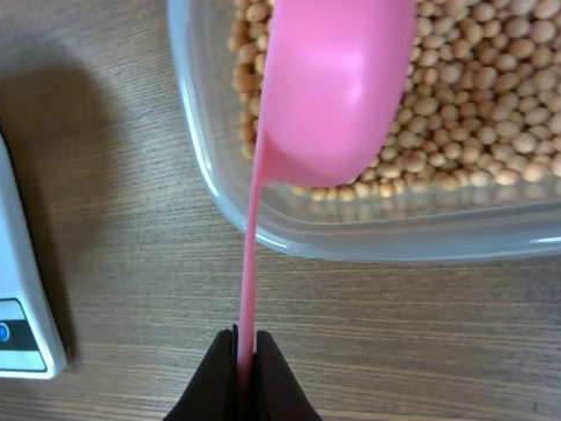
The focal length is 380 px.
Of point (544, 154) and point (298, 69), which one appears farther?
point (544, 154)

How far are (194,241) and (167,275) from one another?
2.8cm

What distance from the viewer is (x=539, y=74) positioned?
0.425ft

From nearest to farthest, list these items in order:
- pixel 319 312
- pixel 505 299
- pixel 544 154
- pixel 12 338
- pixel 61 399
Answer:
1. pixel 544 154
2. pixel 505 299
3. pixel 319 312
4. pixel 12 338
5. pixel 61 399

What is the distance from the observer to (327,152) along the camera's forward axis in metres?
0.101

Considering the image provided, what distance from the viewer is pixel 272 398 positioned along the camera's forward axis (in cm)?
6.2

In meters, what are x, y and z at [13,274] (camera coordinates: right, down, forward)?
(-0.167, 0.040, 0.221)

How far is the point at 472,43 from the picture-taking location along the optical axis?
13.9cm

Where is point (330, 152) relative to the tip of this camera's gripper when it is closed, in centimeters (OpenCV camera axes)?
(2.2, -5.0, 0.6)

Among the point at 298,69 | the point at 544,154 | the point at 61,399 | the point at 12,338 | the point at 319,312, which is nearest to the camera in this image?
the point at 298,69

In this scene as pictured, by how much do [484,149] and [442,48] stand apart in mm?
39

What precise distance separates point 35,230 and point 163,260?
0.099m

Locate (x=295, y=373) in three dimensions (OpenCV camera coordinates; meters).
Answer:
(0.007, 0.087, 0.205)

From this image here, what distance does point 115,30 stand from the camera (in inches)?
7.83

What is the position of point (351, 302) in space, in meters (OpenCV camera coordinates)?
(0.034, 0.045, 0.190)

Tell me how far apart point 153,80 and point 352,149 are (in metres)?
0.140

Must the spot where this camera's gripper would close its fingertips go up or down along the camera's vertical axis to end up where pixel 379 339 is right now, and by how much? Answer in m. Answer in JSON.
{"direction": "down", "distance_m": 0.028}

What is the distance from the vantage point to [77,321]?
9.47 inches

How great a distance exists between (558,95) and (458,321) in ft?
0.331

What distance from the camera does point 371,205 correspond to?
5.53 inches

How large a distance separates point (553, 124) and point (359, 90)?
0.073 m

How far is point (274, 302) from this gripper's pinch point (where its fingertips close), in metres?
0.107

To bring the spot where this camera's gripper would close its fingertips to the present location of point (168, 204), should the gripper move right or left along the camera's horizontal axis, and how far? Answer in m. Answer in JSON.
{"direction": "left", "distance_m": 0.054}

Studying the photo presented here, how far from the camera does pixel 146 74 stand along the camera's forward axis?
0.650ft

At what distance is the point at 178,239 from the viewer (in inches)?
8.28

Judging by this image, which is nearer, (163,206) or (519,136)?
(519,136)

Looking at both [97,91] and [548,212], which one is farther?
[97,91]
